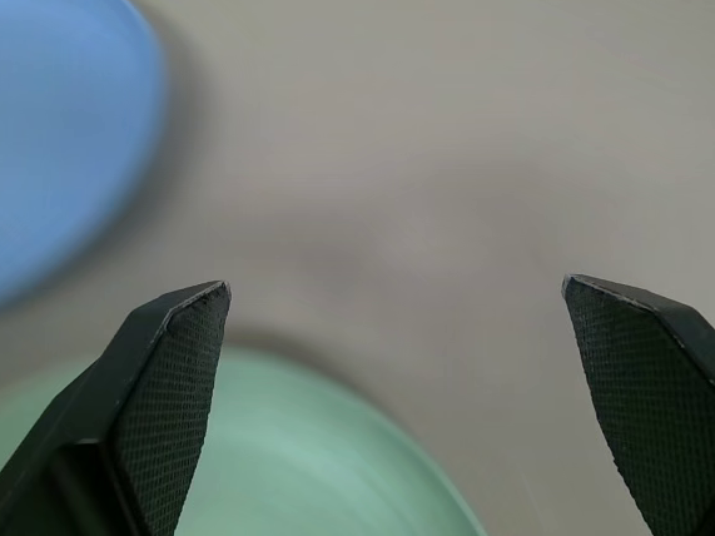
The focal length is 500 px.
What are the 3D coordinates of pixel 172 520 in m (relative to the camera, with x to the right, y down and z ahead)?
(-0.027, 0.037, 0.071)

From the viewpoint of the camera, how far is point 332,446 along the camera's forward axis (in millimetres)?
153

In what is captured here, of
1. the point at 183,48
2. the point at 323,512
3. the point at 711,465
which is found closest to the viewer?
the point at 711,465

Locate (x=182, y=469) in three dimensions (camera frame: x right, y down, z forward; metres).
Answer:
(-0.027, 0.031, 0.075)

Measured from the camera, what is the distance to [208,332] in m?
0.091

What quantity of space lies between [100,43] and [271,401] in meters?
0.176

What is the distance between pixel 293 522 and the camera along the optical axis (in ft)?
0.481

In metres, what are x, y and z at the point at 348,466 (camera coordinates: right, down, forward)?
(-0.003, 0.061, 0.151)

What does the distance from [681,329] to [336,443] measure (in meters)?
0.107

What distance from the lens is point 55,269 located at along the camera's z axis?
168 millimetres

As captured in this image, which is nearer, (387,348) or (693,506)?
(693,506)

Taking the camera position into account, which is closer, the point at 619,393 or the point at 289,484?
the point at 619,393

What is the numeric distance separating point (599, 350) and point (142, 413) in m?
0.077

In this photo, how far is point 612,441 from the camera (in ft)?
0.276

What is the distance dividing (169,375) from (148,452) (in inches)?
0.43

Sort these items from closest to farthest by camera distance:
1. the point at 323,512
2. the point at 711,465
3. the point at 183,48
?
the point at 711,465, the point at 323,512, the point at 183,48

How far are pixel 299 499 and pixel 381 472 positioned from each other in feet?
0.085

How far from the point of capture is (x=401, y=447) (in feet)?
0.497

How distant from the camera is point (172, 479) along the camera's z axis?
72 mm

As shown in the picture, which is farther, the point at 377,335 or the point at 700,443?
the point at 377,335

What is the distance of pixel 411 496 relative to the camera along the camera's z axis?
14.7cm

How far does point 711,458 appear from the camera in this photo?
0.063 metres
